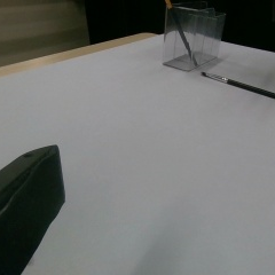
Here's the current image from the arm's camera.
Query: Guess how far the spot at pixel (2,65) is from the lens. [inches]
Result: The camera is 58.2 inches from the spot at pixel (2,65).
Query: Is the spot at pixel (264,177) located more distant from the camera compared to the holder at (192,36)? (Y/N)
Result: N
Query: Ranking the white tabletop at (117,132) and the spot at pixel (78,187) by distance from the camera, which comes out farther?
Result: The white tabletop at (117,132) lies farther out.
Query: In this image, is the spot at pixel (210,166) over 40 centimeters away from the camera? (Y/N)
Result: N
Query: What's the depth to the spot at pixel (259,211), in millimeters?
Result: Roughly 189 millimeters from the viewpoint.
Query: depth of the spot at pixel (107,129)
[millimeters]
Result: Around 281 millimeters.
